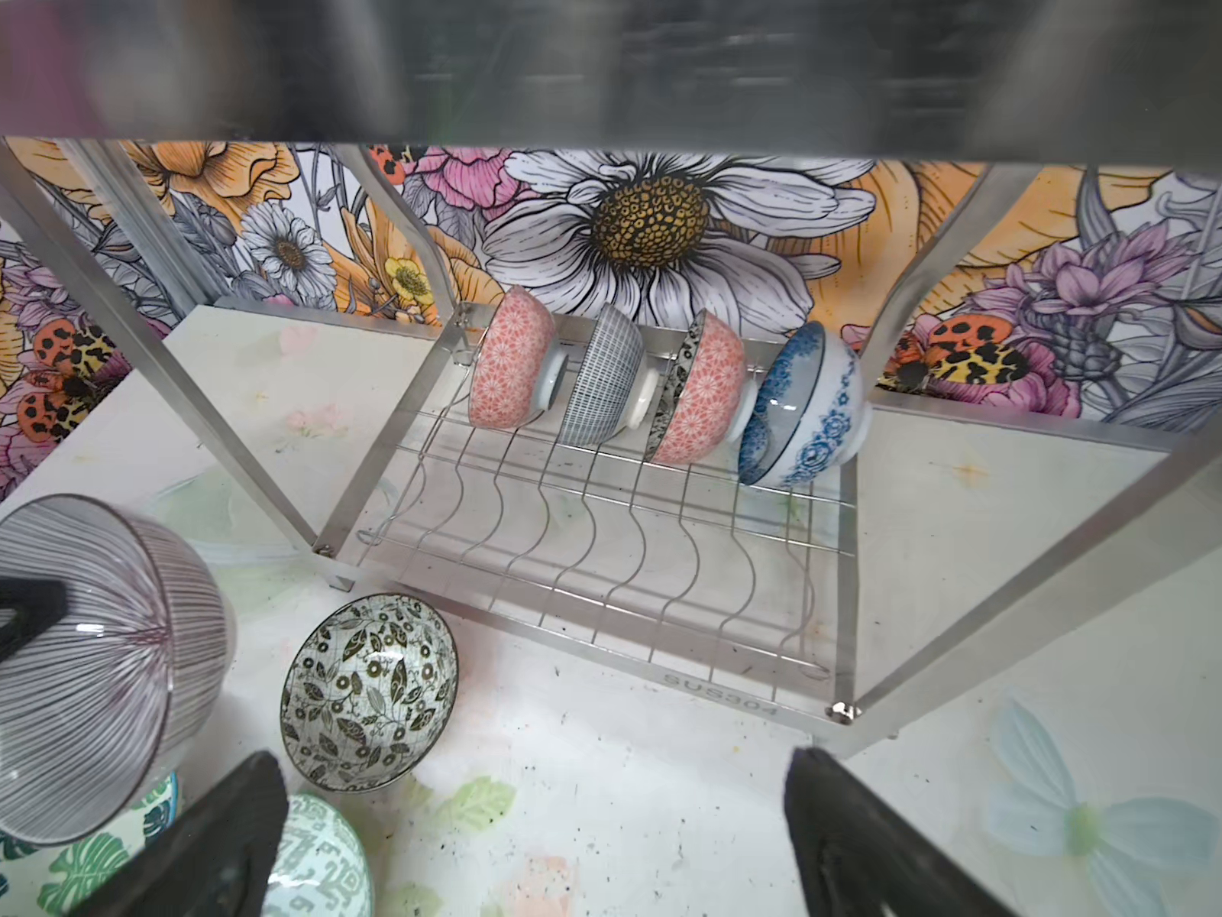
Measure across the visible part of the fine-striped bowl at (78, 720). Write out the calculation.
Real size ≈ 12.6 cm
Opposite edges: (15, 836), (136, 516)
Apparent size = √((136 - 15)² + (836 - 516)²) = 342 px
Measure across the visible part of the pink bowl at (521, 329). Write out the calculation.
Real size ≈ 4.9 cm
Opposite edges: (479, 351), (540, 369)
Apparent size = √((540 - 479)² + (369 - 351)²) = 64 px
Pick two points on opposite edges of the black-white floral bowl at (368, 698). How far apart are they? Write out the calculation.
Real size ≈ 10.9 cm
Opposite edges: (305, 644), (434, 742)
Apparent size = √((434 - 305)² + (742 - 644)²) = 162 px
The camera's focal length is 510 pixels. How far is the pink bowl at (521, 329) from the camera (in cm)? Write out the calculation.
Depth = focal length × real size / apparent size = 510 × 4.9 / 64 = 39.0 cm
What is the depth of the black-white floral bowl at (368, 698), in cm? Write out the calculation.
Depth = focal length × real size / apparent size = 510 × 10.9 / 162 = 34.3 cm
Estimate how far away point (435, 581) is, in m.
0.431
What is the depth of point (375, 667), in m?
0.383
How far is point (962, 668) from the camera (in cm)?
20.5
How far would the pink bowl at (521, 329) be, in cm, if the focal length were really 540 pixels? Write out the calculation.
Depth = focal length × real size / apparent size = 540 × 4.9 / 64 = 41.3 cm
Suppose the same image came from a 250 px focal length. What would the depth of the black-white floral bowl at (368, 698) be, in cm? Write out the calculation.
Depth = focal length × real size / apparent size = 250 × 10.9 / 162 = 16.8 cm
